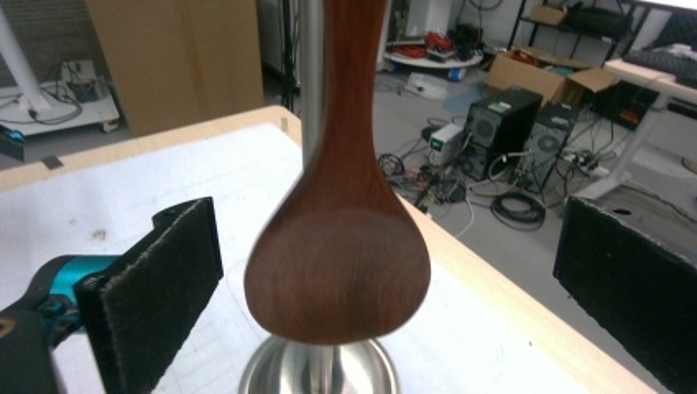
Operator: 4m: is the point at [660, 20] farther than that from the camera?
Robot: no
Operator: What's the range from the camera to the point at [303, 184]?
Robot: Its depth is about 0.12m.
Operator: ok so the point at [161, 146] and the point at [620, 82], which one is further away from the camera in this shot
Robot: It would be the point at [620, 82].
